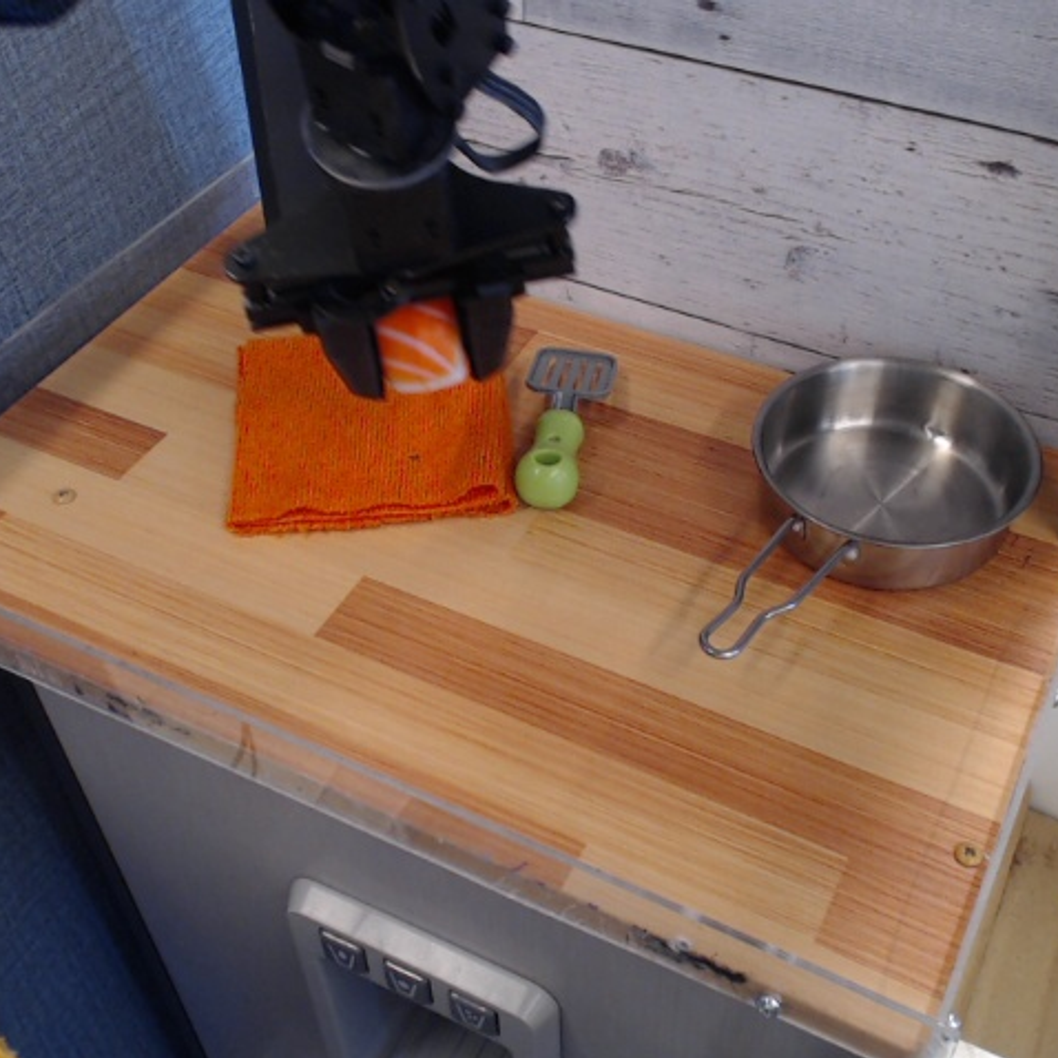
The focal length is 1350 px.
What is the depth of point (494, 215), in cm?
39.1
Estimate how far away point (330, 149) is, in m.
0.344
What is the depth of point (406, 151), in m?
0.339
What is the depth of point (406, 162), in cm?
34.2
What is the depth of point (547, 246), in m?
0.409
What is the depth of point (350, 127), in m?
0.339
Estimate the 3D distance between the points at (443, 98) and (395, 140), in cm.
1.7
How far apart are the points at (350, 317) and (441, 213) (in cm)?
4.7
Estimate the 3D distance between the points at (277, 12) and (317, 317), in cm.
9.6
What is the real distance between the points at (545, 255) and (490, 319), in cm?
2.6
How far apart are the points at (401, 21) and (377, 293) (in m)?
0.118
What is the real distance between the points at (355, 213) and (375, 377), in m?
0.076
